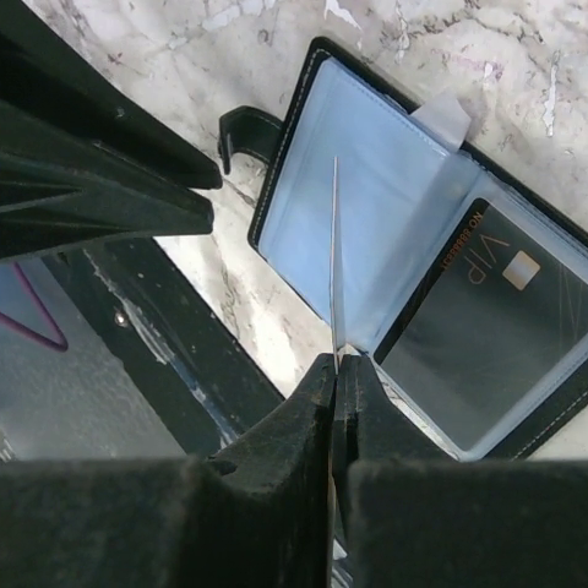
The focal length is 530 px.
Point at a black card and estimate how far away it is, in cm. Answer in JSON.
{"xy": [499, 312], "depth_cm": 17.9}
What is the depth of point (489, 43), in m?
0.164
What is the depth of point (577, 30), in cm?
14.9
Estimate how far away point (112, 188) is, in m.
0.155
